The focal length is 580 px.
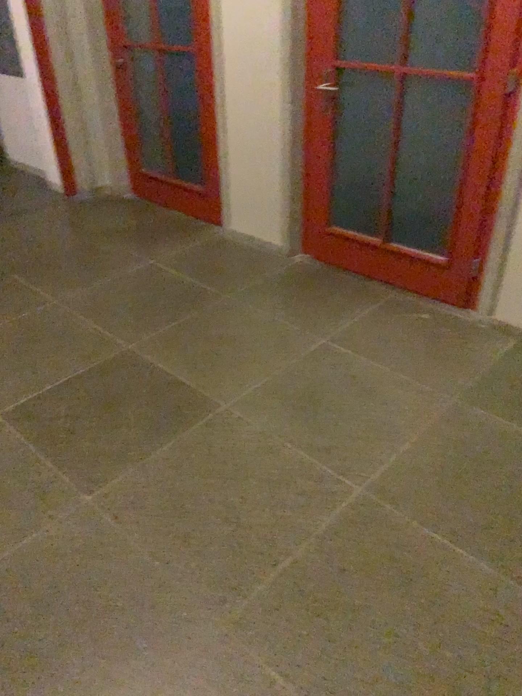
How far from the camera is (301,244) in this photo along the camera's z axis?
356 cm

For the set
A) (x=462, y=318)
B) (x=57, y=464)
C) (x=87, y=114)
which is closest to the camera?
(x=57, y=464)

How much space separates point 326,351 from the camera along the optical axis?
2775 millimetres

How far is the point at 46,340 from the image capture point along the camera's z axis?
9.56ft

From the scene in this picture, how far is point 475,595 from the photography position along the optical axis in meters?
1.69

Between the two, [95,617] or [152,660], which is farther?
[95,617]

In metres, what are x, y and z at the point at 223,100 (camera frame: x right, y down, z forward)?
(-0.22, -1.45, 3.49)

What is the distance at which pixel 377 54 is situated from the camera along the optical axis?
383cm

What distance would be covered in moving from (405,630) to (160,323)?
6.29ft

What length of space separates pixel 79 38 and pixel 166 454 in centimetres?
334

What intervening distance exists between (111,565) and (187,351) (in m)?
1.20

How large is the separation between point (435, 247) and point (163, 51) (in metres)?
2.17

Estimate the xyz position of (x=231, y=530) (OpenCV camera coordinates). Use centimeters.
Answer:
(-9, 62, 191)

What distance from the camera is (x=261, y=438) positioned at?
2.28 meters

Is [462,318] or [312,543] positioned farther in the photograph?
[462,318]

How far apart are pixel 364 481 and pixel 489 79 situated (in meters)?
1.80

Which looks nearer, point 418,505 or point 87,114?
point 418,505

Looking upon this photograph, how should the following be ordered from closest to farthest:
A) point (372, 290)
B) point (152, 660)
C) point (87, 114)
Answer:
1. point (152, 660)
2. point (372, 290)
3. point (87, 114)

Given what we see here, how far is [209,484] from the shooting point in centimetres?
208

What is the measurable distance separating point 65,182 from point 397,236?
2776mm

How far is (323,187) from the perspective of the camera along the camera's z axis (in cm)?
333

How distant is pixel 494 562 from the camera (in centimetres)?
178

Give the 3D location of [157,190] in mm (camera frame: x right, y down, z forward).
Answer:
(-771, -1133, 4371)
